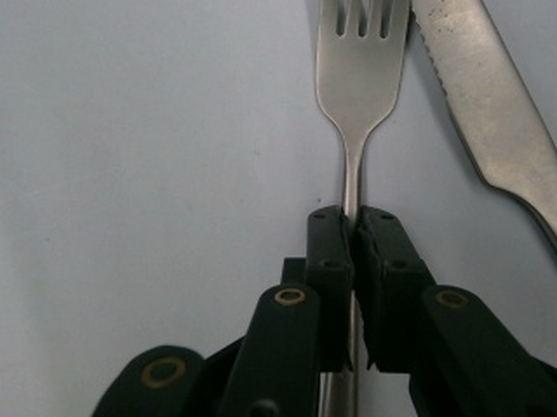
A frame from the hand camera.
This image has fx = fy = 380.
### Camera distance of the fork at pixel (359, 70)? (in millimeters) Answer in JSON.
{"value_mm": 85}

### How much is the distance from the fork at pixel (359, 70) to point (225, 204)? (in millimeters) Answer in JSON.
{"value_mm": 51}

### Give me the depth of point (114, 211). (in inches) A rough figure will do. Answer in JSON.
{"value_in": 4}

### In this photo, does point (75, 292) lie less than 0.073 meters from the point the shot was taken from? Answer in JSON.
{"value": false}

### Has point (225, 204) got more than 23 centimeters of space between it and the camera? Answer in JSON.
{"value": false}

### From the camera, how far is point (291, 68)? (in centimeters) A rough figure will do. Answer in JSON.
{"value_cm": 10}

